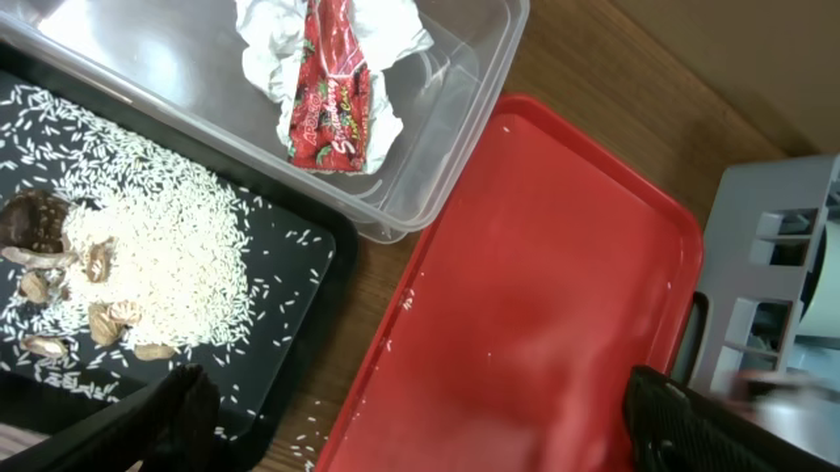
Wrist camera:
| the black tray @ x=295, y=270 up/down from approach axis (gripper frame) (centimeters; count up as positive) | -9.1 |
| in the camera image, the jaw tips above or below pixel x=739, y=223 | below |
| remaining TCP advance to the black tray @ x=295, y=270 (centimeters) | 20.5 |
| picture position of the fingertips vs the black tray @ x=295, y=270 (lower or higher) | lower |
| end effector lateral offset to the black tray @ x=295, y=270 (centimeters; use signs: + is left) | 9.3 |
